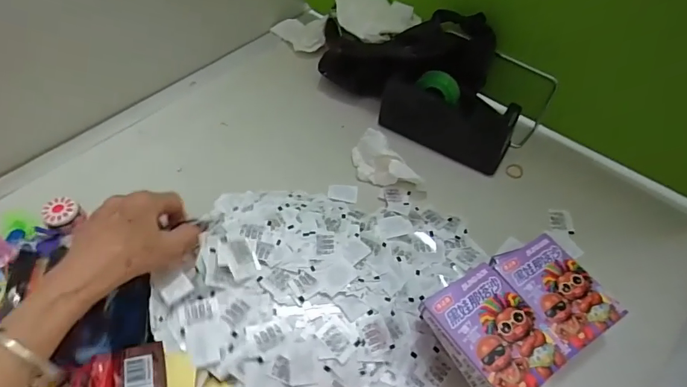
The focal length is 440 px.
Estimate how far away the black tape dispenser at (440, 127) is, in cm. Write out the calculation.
Edge pixels: (381, 97), (511, 140)
Actual span ≈ 15.7 cm
Span in pixels = sqrt((511 - 381)^2 + (140 - 97)^2) = 137 px
Distance = focal length * actual span / span in pixels = 440 * 15.7 / 137 = 50.4 cm
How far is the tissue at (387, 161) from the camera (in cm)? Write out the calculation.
Edge pixels: (368, 128), (417, 184)
Actual span ≈ 8.3 cm
Span in pixels = sqrt((417 - 368)^2 + (184 - 128)^2) = 74 px
Distance = focal length * actual span / span in pixels = 440 * 8.3 / 74 = 49.4 cm
